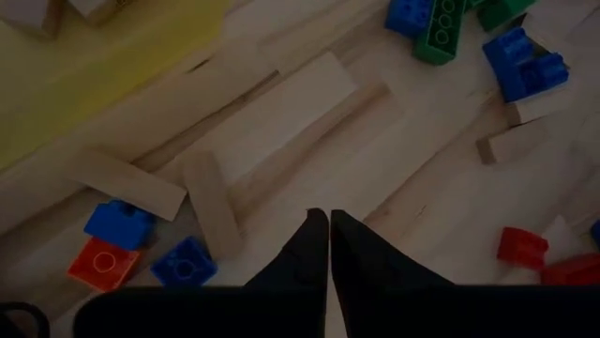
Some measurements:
Prompt: Checking: how far is point 506,85 from my camera right now?
Response: 30.0 cm

Prompt: Tell me how far into the scene point 33,117 sits, measured from the camera.
Response: 21.2 cm

Prompt: Work out whether point 157,16 or point 456,222 is the more distant one.
Response: Point 456,222

Prompt: Relative to the camera, is point 242,238 farther off than point 402,39?
Response: No

Prompt: From the camera, how far is point 93,153?
Response: 20.8 cm

Prompt: how far between point 93,153 and point 456,222
Response: 30.7 cm

